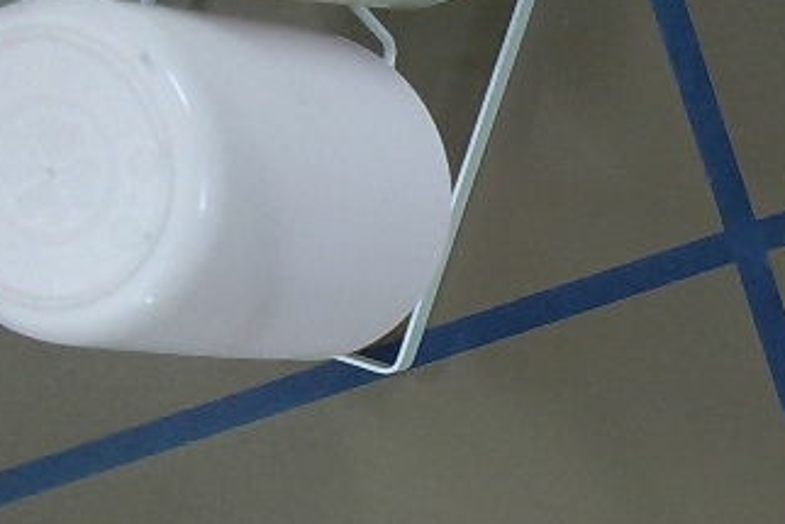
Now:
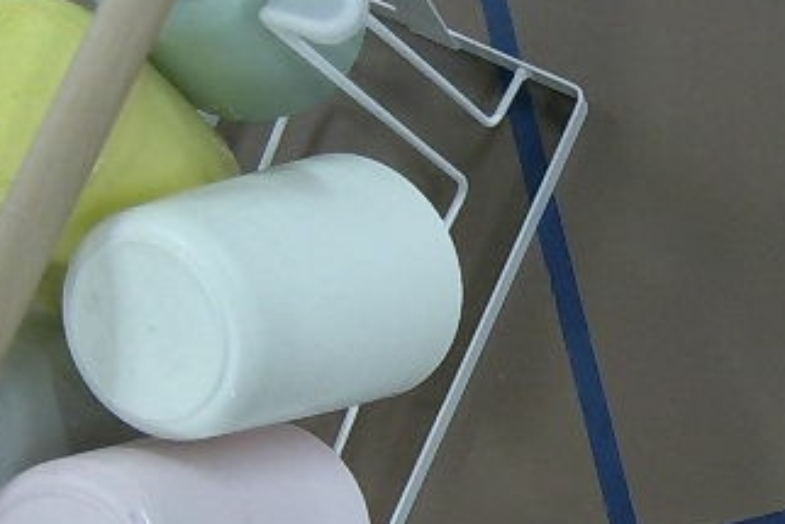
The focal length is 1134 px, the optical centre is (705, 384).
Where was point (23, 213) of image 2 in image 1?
out of view
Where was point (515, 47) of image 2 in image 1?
out of view
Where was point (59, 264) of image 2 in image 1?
out of view
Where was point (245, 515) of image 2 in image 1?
[296, 96]
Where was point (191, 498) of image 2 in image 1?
[222, 57]
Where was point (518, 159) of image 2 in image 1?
out of view
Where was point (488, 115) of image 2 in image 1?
out of view
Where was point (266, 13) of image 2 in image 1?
out of view
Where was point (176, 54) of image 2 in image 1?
out of view
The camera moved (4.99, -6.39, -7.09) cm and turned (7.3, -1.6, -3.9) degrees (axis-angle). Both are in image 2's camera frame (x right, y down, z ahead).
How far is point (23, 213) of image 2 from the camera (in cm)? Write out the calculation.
Same point in image 1: out of view, so can't triangulate
Depth by eye ≈ 25.3 cm
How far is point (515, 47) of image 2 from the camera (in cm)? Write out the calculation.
Same point in image 1: out of view, so can't triangulate
Depth by eye ≈ 43.0 cm
